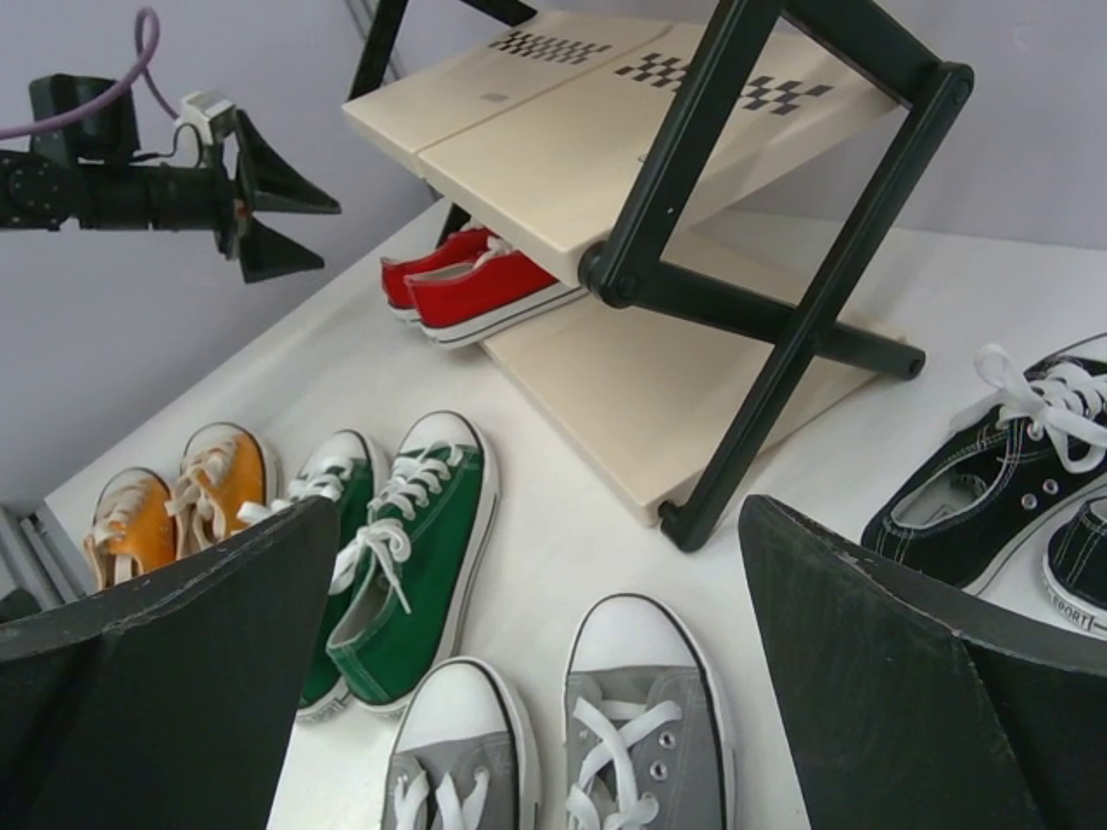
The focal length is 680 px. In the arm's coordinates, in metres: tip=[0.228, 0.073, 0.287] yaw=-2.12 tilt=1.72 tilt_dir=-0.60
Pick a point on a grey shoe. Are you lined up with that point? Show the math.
Grey shoe: at (647, 713)
Going straight down, the gripper lands: below the image
Offset right in the image ~ -0.009 m
Offset up in the image ~ 0.055 m
Image right, in the arm's axes = (cos(yaw), sin(yaw)) = (cos(-2.12), sin(-2.12)) = (-0.522, -0.853)
Image up, in the arm's axes = (-sin(yaw), cos(yaw)) = (0.853, -0.522)
Move = offset right * image right + offset up * image up = -0.009 * (-0.522, -0.853) + 0.055 * (0.853, -0.522) = (0.052, -0.021) m
Target = tip + move = (0.228, 0.073) + (0.052, -0.021) = (0.280, 0.052) m
Length of the move = sqrt(0.052**2 + (-0.021)**2) = 0.056 m
Lined up (within 0.02 m)? 0.056 >= 0.02, so no
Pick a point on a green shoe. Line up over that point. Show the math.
Green shoe: at (409, 562)
Going straight down, the gripper lands: below the image
Offset right in the image ~ -0.154 m
Offset up in the image ~ 0.177 m
Image right, in the arm's axes = (cos(yaw), sin(yaw)) = (cos(-2.12), sin(-2.12)) = (-0.522, -0.853)
Image up, in the arm's axes = (-sin(yaw), cos(yaw)) = (0.853, -0.522)
Move = offset right * image right + offset up * image up = -0.154 * (-0.522, -0.853) + 0.177 * (0.853, -0.522) = (0.231, 0.039) m
Target = tip + move = (0.228, 0.073) + (0.231, 0.039) = (0.459, 0.112) m
Length of the move = sqrt(0.231**2 + 0.039**2) = 0.234 m
Lined up to begin with (within 0.02 m)? 0.234 >= 0.02, so no
